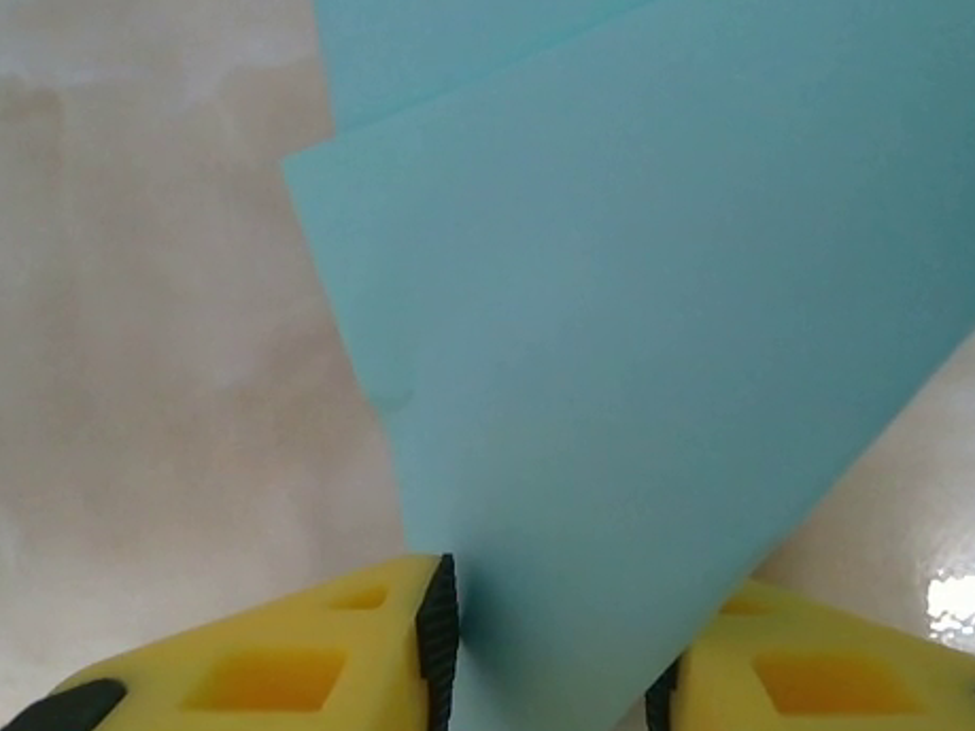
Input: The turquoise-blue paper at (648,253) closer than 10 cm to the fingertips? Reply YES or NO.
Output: YES
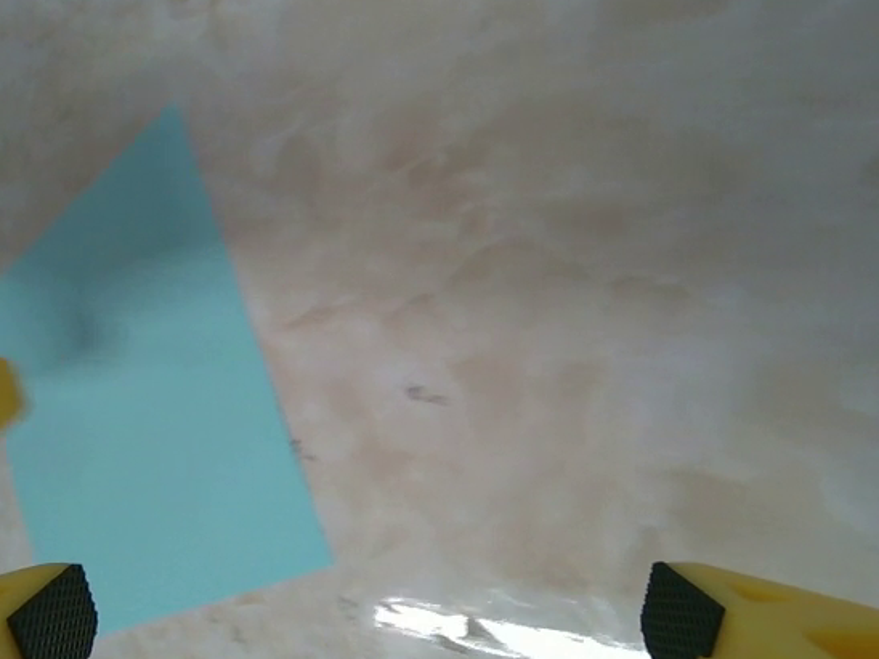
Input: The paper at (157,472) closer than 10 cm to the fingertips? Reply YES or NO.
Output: NO
